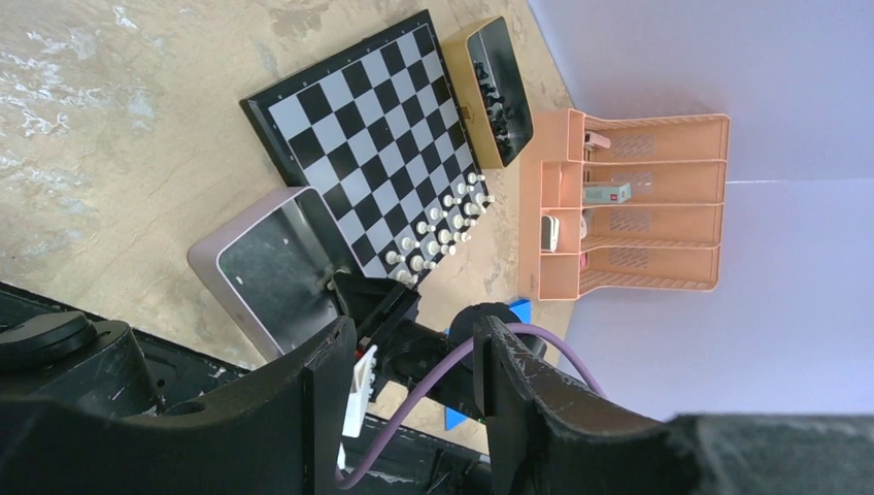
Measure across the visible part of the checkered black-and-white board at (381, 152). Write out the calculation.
Actual size ≈ 27.2 cm
Endpoints: (334, 57), (436, 261)
Apparent size = √((436 − 334)² + (261 − 57)²) = 228 px
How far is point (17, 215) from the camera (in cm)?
28.5
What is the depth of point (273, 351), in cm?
40.9
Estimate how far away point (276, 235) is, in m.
0.42
